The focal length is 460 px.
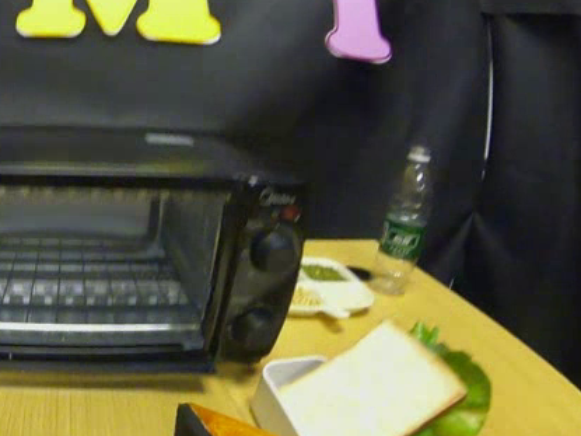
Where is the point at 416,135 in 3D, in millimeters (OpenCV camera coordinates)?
(300, -199, 975)

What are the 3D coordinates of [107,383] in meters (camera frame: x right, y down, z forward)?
(-0.143, 0.161, 0.331)

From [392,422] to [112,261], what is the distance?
363 millimetres

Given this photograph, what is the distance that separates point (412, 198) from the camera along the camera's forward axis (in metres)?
0.58

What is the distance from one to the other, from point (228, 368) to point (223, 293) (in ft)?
0.33

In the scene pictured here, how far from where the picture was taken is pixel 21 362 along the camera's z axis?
0.29m

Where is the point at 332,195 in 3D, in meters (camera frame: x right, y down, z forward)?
(0.087, -0.050, 0.908)

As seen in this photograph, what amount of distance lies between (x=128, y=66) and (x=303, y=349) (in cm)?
55.7

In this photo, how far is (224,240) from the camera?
334mm

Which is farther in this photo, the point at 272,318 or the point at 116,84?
the point at 116,84

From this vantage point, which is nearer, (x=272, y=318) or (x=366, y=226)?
(x=272, y=318)

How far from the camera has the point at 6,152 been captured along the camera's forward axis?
297 mm

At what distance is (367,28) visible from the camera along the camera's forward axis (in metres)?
0.83

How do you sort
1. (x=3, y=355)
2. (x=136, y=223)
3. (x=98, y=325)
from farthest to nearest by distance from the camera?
(x=136, y=223)
(x=98, y=325)
(x=3, y=355)

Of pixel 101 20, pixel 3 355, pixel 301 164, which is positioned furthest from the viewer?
pixel 301 164

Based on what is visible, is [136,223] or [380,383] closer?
[380,383]

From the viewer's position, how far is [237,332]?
0.36m

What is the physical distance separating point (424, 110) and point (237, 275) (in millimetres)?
789

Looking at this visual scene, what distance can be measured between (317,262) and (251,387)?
0.31 meters

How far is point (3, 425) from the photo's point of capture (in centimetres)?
24.4

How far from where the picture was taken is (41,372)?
12.01 inches

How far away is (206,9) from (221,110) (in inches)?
8.30

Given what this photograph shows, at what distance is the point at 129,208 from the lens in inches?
21.21
